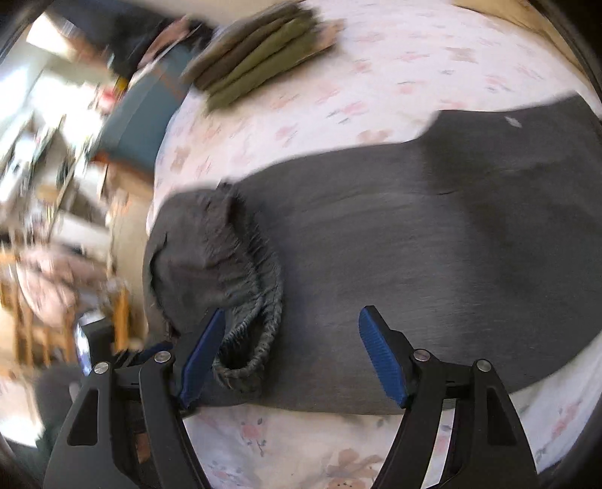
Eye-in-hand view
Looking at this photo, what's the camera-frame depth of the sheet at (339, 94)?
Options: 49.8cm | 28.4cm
28.4cm
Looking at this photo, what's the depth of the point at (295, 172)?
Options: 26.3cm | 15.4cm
26.3cm
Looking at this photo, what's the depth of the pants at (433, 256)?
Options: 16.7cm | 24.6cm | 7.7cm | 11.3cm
16.7cm
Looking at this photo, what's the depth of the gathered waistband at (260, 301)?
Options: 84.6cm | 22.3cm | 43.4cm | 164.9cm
22.3cm
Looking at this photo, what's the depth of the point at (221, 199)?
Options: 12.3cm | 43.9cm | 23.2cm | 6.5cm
23.2cm
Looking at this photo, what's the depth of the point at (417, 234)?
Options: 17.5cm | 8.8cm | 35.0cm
17.5cm
